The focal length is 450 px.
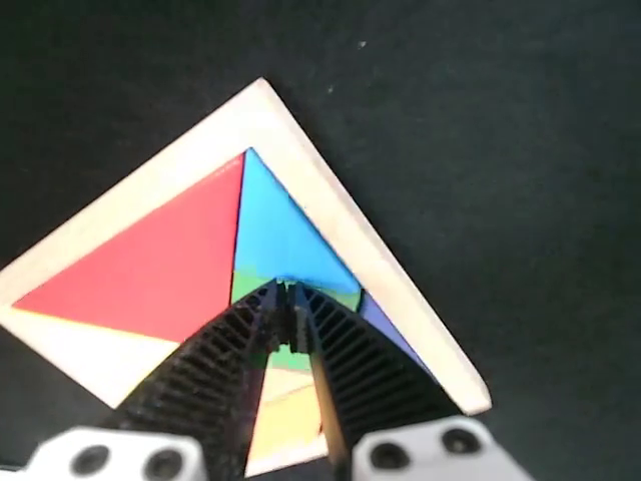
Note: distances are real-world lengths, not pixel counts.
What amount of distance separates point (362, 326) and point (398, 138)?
4.7cm

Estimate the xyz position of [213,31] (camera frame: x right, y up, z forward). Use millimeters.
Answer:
(-23, 46, 104)

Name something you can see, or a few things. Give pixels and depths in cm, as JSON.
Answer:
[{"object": "large red triangle", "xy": [150, 265], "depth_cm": 14.1}]

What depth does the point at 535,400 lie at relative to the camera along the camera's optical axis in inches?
6.33

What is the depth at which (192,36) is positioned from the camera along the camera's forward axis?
10.5 centimetres

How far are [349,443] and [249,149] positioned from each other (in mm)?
73

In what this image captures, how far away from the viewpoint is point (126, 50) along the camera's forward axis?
0.355ft

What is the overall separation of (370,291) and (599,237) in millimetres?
64

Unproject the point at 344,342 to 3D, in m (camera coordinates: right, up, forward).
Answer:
(0.007, -0.025, 0.106)

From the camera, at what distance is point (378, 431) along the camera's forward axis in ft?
0.266

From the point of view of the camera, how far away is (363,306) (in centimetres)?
14.4

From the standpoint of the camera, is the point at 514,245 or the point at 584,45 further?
the point at 514,245

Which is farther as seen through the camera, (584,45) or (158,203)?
(158,203)

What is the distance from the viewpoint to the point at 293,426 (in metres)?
0.173

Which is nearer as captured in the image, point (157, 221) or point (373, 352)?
point (373, 352)

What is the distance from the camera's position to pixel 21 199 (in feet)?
0.436

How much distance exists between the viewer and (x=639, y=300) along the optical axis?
13.4cm

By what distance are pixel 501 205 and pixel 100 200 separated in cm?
11.1
